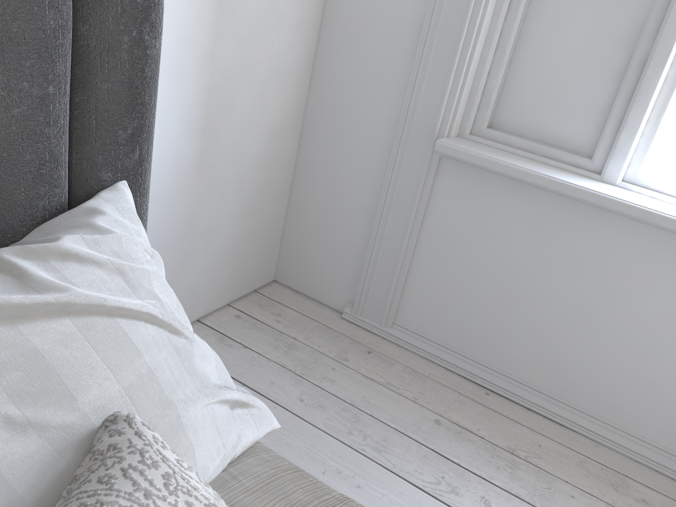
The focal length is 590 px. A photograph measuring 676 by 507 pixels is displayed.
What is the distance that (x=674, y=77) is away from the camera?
1.73 m

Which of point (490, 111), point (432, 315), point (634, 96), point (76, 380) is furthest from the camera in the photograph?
point (432, 315)

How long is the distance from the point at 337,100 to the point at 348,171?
0.27 metres

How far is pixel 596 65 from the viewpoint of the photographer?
187 cm

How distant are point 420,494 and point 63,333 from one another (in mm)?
1227

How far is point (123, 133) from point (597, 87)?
1569 millimetres

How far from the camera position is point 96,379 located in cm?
69

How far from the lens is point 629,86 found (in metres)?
1.79

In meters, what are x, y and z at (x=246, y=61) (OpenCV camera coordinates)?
(-0.29, -0.61, 1.87)

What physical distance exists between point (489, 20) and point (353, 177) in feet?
2.38

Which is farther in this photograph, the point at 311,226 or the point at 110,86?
the point at 311,226

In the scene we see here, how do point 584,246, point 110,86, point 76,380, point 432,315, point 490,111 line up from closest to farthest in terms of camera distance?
point 76,380, point 110,86, point 584,246, point 490,111, point 432,315

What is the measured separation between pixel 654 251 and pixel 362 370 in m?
1.02

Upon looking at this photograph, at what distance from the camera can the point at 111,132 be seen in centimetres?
87

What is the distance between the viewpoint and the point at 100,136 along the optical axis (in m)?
0.86

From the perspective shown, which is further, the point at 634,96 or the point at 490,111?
the point at 490,111

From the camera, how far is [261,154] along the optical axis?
2137 mm

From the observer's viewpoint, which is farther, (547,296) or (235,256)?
(235,256)

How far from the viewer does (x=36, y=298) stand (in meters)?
0.67

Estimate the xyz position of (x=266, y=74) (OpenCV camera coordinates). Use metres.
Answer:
(-0.24, -0.60, 1.98)

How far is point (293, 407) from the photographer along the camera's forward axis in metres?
1.84

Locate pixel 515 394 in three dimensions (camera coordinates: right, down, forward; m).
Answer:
(0.64, 0.52, 2.12)

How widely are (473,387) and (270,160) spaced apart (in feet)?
3.70
